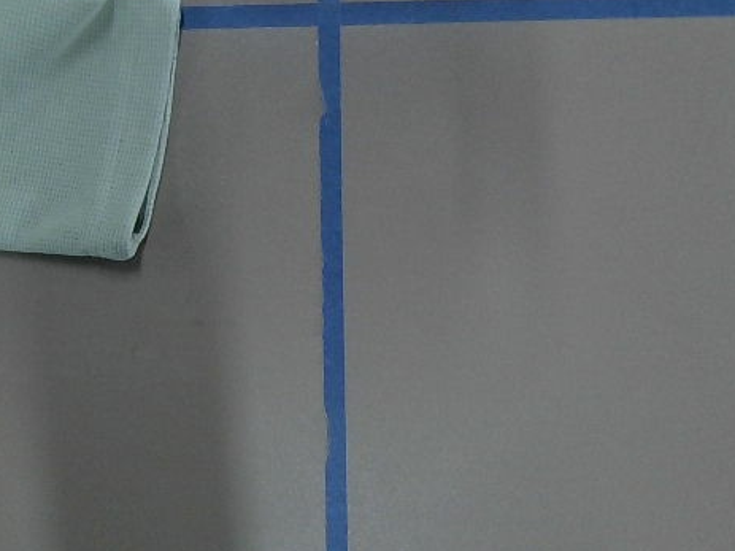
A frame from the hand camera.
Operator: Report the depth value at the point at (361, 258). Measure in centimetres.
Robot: 33.9 cm
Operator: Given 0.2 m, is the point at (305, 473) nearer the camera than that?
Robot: No
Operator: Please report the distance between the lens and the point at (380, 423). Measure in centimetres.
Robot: 34.3 cm
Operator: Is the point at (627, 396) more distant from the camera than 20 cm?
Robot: Yes
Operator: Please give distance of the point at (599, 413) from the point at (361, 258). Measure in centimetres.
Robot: 13.2 cm
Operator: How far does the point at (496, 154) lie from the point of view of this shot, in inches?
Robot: 13.4 in
